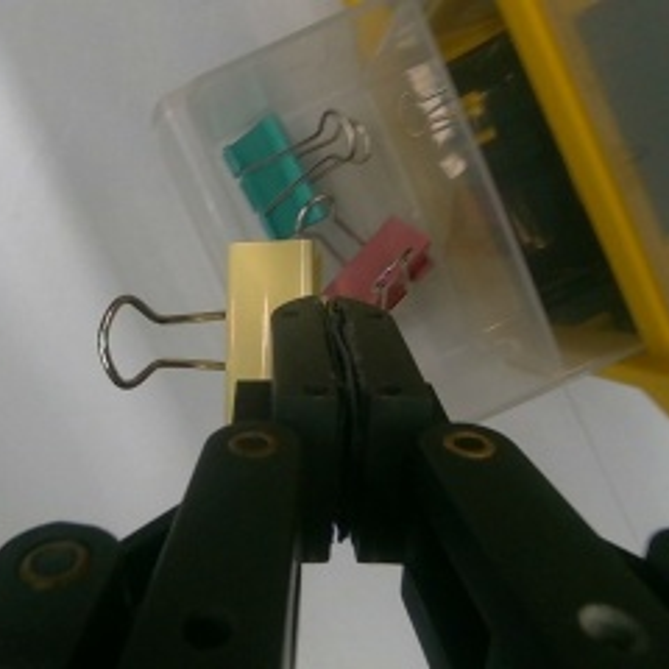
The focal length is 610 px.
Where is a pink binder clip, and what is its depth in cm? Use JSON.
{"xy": [391, 263], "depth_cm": 22.1}
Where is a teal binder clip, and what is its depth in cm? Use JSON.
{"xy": [263, 157], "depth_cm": 22.4}
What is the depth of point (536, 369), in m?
0.178
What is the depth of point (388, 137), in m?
0.249
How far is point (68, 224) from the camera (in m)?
0.261
